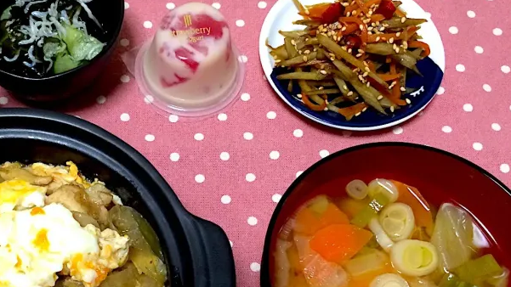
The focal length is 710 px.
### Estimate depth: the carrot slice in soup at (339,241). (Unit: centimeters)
33.5 cm

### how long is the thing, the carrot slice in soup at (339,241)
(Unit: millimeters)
30 mm

